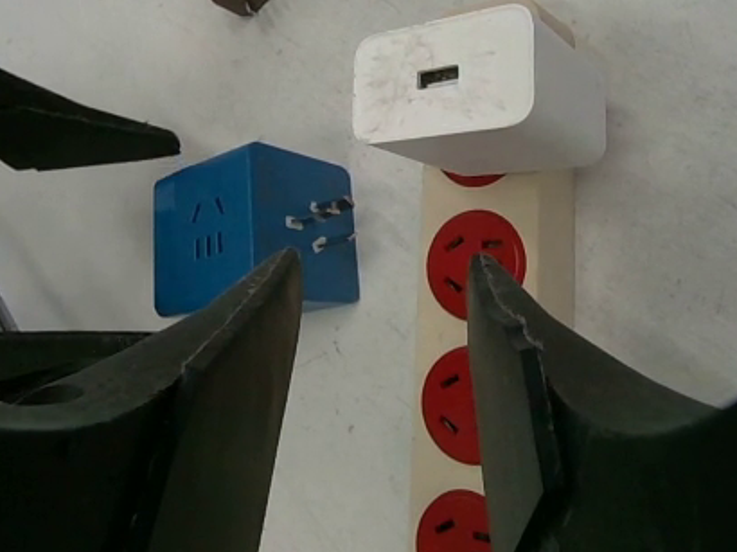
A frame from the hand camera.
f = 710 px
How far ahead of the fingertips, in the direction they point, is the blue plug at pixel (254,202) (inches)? approx. 3.1 inches
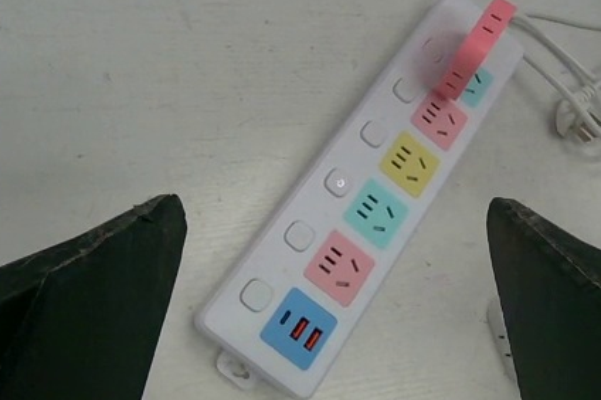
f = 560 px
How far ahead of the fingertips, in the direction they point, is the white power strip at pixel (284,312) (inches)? approx. 1.7 inches
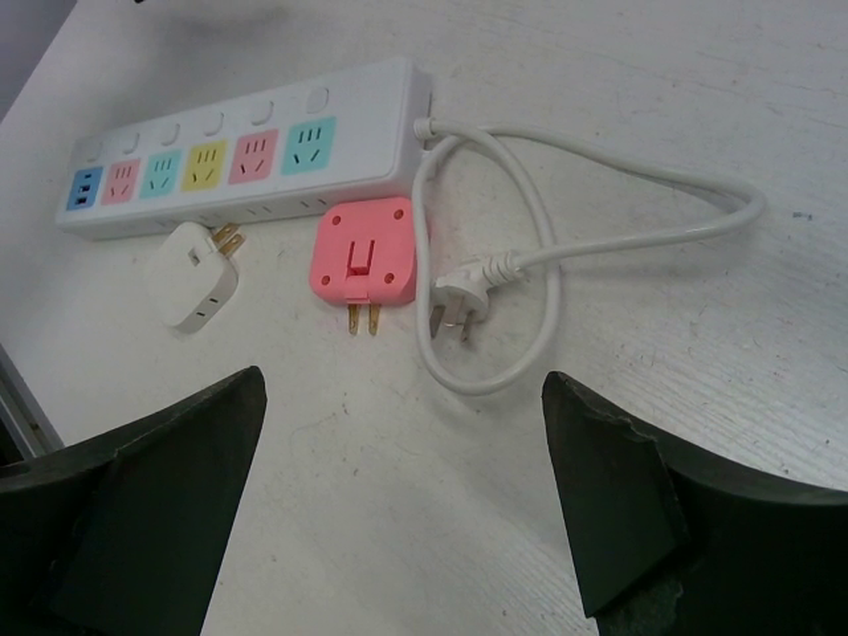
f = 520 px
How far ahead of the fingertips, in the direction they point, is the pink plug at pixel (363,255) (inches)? approx. 4.8 inches
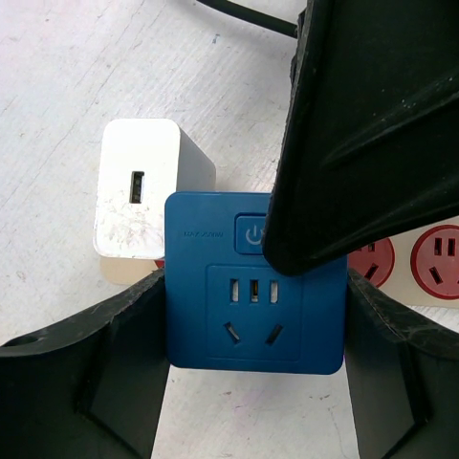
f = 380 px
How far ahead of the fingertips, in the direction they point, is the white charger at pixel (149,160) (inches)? approx. 1.2 inches
